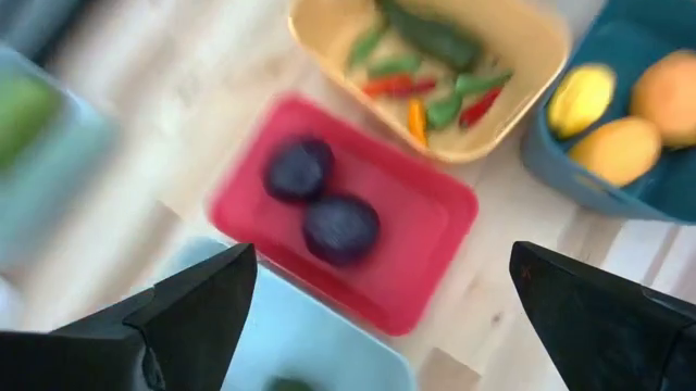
**Question:** For a two-finger grasp, how wide is the plum at pixel (342, 218)?
A: 3.8cm
B: 6.3cm
C: 10.6cm
D: 2.3cm
**Answer:** B: 6.3cm

**Question:** Quick check: how far is the plum at pixel (342, 218) from the yellow basket at pixel (523, 34)?
A: 12.4cm
B: 38.6cm
C: 21.9cm
D: 7.0cm
**Answer:** C: 21.9cm

